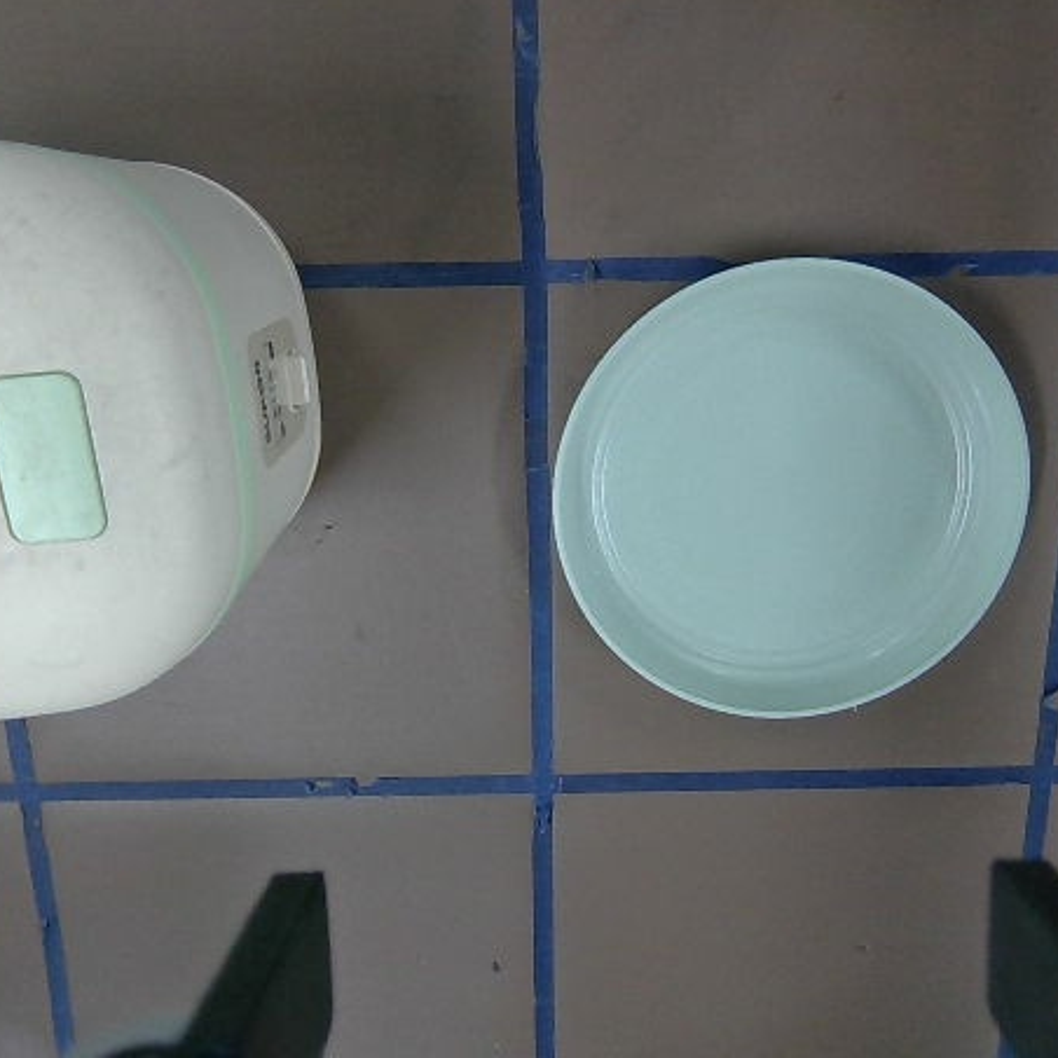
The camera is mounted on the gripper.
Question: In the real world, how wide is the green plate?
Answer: 7.9 in

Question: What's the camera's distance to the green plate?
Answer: 18.4 in

